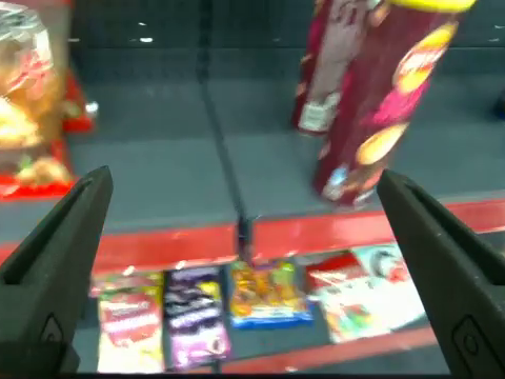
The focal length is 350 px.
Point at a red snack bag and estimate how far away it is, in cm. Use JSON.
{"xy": [412, 25], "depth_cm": 24.7}
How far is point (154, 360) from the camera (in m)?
0.618
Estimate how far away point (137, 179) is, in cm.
37.7
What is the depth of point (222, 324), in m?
0.668
